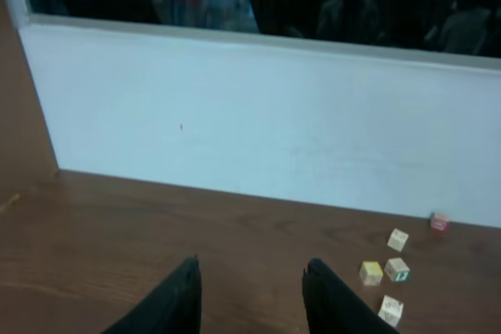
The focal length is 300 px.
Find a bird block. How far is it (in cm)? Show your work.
Position in the image: (372, 274)
Edge pixels: (359, 273), (382, 273)
Size in the image = 382 - 359 = 23 px
True size ~ 4.1 cm
Distance from the camera = focal length * true size / size in the image = 300 * 4.1 / 23 = 53.5 cm
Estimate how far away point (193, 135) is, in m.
0.714
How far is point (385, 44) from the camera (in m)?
0.627
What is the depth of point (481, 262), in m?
0.630
